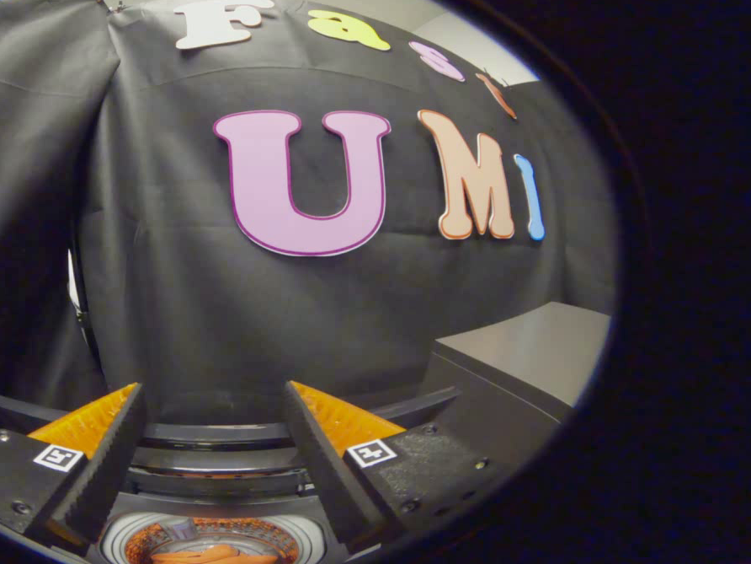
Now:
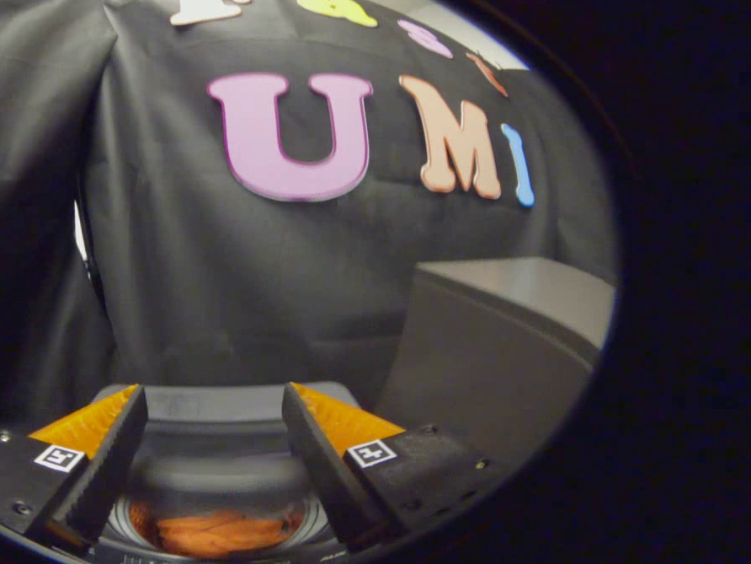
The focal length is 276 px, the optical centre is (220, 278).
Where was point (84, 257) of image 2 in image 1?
[78, 314]
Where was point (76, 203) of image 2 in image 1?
[70, 254]
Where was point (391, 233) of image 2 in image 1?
[404, 287]
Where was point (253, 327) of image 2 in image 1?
[256, 386]
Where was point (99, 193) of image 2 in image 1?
[94, 245]
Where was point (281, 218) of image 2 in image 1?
[289, 275]
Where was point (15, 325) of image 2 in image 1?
[4, 384]
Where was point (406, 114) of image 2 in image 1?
[424, 153]
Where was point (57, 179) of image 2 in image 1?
[48, 226]
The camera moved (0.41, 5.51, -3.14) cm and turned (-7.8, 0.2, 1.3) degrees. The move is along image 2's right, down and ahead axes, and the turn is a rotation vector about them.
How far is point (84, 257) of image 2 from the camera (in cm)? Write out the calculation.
Same point in image 1: (78, 314)
Lens distortion: too large to triangulate
Depth by eye ≈ 44.9 cm
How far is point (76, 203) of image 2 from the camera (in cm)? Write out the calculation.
Same point in image 1: (70, 254)
Lens distortion: too large to triangulate
Depth by eye ≈ 42.8 cm
